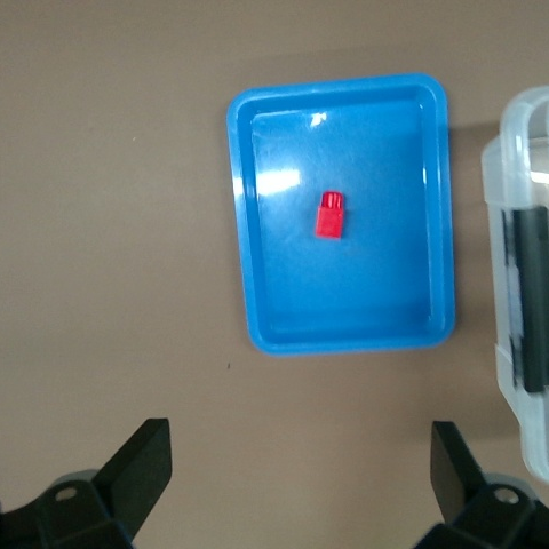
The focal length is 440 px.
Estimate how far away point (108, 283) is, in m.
0.59
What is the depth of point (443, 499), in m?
0.14
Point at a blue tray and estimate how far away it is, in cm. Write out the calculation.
Position in the image: (366, 137)
Edges: (334, 81), (355, 350)
Size in pixels = sqrt((355 - 334)^2 + (350 - 81)^2) = 270 px
True size ≈ 33.2 cm
Distance from the camera = focal length * true size / size in pixels = 440 * 33.2 / 270 = 54.1 cm
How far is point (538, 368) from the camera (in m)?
0.42
